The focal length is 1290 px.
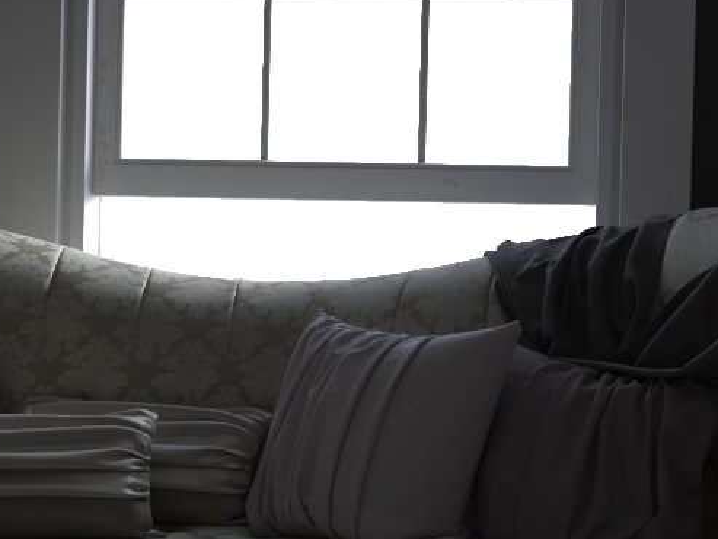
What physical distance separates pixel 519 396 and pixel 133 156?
5.21 feet

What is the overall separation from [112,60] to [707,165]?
162 cm

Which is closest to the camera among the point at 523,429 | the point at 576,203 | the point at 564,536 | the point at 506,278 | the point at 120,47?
the point at 564,536

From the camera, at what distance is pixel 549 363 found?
8.12ft

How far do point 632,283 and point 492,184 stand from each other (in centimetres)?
88

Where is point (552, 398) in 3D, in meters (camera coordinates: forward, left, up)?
(2.39, -0.36, -0.24)

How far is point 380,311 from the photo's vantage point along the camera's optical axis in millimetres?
2850

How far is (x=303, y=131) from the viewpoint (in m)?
3.53

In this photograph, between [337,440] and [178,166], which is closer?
[337,440]

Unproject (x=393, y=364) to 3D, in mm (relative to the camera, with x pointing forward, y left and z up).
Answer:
(2463, -67, -182)

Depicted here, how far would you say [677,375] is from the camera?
2278 millimetres

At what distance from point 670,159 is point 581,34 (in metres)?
0.42

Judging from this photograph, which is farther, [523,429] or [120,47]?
[120,47]

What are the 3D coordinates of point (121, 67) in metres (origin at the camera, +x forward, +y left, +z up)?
(3.60, 0.64, 0.54)

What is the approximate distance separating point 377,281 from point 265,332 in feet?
0.92

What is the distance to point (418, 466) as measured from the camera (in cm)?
236

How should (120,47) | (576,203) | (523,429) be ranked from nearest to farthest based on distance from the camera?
1. (523,429)
2. (576,203)
3. (120,47)

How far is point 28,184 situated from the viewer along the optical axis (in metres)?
3.55

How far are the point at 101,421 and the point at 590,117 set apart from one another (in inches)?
60.2

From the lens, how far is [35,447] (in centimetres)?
249

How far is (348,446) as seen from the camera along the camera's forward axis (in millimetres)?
2413

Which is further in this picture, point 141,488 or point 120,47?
point 120,47

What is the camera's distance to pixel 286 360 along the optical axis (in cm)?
284
